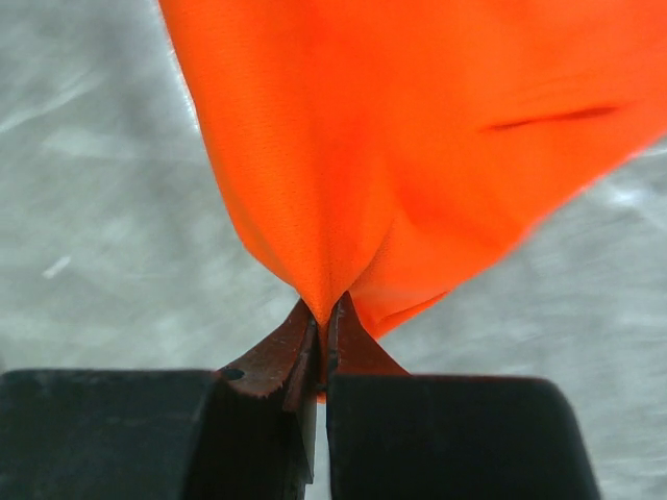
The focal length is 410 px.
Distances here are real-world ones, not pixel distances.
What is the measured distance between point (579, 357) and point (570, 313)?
0.108ft

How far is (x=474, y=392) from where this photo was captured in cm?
3.3

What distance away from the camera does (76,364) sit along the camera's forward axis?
27.9 centimetres

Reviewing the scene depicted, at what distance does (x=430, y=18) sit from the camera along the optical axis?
0.22m

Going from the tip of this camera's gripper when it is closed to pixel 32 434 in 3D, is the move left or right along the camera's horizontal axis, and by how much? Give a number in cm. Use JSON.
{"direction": "left", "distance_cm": 1.8}

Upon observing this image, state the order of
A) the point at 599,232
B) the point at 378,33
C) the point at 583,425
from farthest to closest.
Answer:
the point at 583,425 > the point at 599,232 > the point at 378,33

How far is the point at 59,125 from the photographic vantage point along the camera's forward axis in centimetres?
24.6

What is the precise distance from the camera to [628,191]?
246mm

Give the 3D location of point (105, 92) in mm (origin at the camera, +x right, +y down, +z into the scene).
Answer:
(-140, -93, 241)

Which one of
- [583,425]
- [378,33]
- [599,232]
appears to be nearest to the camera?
[378,33]

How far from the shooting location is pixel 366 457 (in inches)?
1.17

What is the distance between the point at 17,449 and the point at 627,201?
29.7 cm

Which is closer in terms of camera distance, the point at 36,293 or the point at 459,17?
the point at 459,17

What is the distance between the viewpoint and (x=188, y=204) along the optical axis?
0.833ft

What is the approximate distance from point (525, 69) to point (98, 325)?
0.31 meters

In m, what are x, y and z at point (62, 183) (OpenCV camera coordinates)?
(-0.175, -0.040, 0.253)

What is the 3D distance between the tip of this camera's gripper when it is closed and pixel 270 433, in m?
0.10

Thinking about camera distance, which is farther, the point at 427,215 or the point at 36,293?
the point at 36,293

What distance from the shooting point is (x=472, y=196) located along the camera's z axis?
0.775 ft

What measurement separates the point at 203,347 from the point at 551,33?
281 mm

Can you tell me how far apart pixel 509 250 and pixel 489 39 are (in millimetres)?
122

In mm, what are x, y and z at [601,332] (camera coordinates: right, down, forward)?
(170, 55, 265)

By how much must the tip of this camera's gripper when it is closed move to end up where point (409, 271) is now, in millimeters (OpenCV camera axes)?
(42, -6, 74)

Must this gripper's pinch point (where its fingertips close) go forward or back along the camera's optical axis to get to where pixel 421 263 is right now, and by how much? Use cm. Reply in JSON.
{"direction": "forward", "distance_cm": 7.7}

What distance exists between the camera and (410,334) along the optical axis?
26.8 centimetres

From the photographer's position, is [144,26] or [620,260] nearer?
[144,26]

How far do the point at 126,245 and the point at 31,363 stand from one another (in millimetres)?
113
